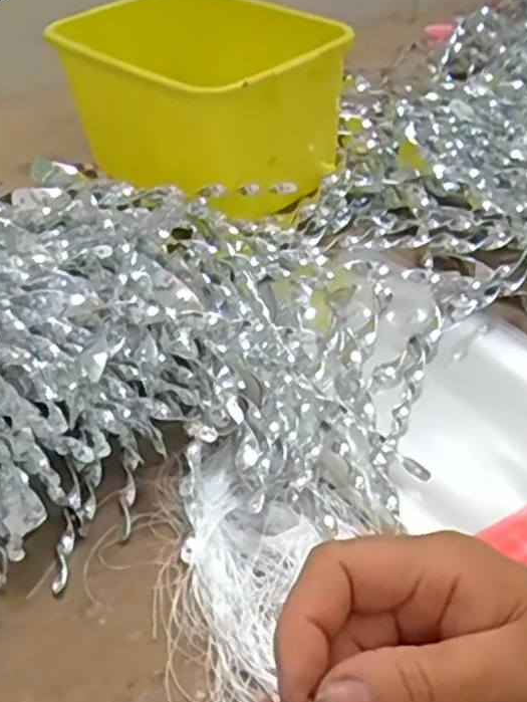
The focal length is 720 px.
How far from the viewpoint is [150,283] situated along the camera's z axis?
63.0 centimetres

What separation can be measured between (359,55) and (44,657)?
1726 millimetres

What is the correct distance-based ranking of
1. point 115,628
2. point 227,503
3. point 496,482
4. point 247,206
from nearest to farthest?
point 115,628 < point 227,503 < point 496,482 < point 247,206

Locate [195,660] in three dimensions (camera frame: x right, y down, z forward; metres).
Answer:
(-0.041, 0.186, 0.434)

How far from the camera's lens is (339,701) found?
7.75 inches

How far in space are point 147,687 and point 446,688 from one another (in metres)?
0.27

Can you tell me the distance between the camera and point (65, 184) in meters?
0.82

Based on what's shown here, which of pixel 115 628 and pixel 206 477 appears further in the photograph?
pixel 206 477

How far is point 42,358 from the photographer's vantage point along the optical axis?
0.55m

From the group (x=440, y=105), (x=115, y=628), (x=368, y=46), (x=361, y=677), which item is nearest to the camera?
(x=361, y=677)

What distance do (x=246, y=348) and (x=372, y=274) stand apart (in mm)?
212

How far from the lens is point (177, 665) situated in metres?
0.43

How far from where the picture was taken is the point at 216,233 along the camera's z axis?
29.97 inches

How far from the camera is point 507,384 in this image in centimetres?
59.8

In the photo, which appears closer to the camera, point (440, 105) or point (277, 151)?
point (277, 151)

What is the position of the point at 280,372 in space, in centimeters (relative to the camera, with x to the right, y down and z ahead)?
(1.3, 1.6, 56.4)

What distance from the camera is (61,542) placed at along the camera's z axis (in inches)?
19.48

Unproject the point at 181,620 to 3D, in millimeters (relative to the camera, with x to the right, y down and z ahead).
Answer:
(-52, 169, 455)

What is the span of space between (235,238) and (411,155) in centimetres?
25.7

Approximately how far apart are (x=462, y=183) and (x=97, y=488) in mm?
543

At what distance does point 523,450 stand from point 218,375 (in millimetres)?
255

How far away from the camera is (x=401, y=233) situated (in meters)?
0.84

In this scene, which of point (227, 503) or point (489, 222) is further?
point (489, 222)
